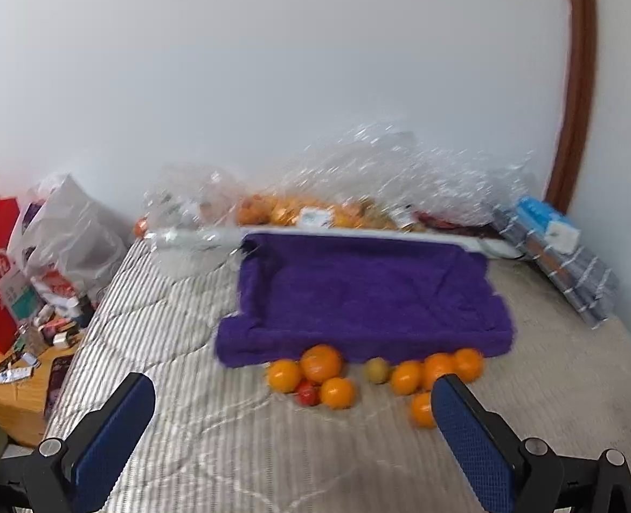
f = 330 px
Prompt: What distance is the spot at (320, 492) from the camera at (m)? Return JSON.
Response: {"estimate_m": 0.221}

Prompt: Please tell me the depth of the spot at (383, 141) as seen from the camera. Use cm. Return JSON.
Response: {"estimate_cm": 60.9}

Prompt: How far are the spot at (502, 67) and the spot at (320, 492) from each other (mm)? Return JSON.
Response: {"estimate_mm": 796}

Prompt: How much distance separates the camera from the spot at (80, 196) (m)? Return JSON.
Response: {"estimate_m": 0.473}

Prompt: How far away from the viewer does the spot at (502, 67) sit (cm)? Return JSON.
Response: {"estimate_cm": 54.8}

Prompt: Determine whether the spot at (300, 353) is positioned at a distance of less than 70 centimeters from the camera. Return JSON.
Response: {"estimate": true}

